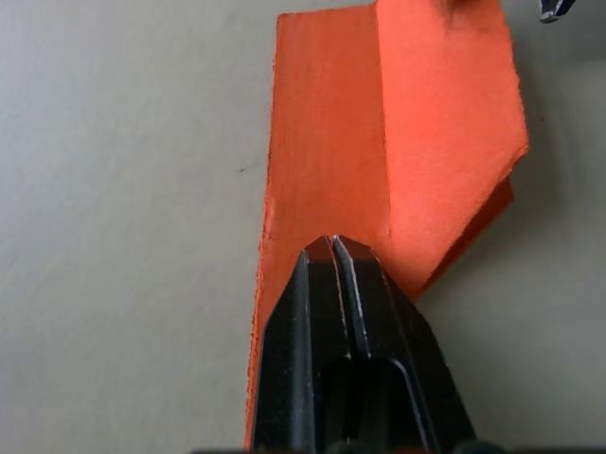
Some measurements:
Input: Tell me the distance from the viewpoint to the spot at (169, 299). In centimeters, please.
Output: 10.6 cm from the camera.
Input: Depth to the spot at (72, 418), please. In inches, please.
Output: Somewhere near 3.8 in.
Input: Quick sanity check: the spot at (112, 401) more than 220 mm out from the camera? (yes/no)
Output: No
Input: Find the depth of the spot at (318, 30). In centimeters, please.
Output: It's about 13.6 cm away.
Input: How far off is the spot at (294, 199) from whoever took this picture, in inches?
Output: 4.3 in or so.
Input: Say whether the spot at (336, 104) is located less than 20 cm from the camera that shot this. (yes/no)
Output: Yes
